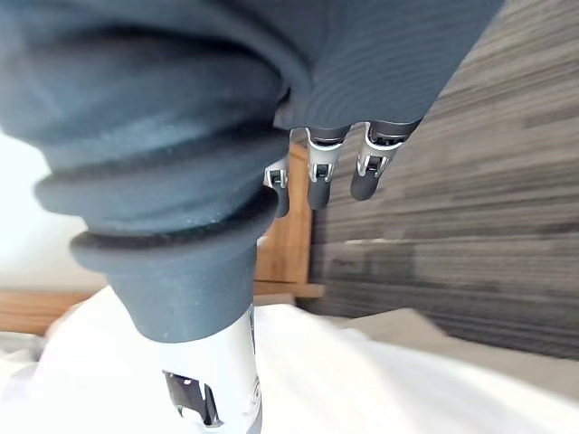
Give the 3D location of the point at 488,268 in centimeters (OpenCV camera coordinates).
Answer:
(36.2, 7.0, 48.3)

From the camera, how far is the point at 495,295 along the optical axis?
1.543 feet

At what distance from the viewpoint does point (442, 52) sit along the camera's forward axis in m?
0.061

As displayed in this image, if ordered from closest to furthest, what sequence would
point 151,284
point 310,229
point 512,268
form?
point 151,284
point 512,268
point 310,229

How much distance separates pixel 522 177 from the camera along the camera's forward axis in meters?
0.460

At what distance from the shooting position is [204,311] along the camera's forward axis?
6.6cm

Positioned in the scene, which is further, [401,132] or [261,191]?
[401,132]

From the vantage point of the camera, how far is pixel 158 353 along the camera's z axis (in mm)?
69

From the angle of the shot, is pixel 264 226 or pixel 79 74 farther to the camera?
pixel 264 226

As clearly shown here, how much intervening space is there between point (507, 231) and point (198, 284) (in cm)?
57.6

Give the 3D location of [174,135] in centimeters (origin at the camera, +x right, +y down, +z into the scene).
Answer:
(-1.8, -1.6, 4.7)

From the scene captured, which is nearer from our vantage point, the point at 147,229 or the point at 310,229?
the point at 147,229

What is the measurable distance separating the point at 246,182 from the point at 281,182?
0.096 metres

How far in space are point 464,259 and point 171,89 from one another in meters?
0.594

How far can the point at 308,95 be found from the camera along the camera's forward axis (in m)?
0.066

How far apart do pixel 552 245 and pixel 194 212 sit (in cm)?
58.1

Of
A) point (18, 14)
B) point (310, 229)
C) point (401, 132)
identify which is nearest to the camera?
point (18, 14)

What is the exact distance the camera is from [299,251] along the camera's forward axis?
29.85 inches

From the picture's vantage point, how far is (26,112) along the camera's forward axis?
43 mm

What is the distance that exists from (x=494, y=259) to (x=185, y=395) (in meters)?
0.566

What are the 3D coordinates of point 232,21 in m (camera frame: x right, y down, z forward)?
(-0.008, -0.033, 0.044)

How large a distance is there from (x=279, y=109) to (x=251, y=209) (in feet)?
0.079

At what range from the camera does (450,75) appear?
2.72 inches
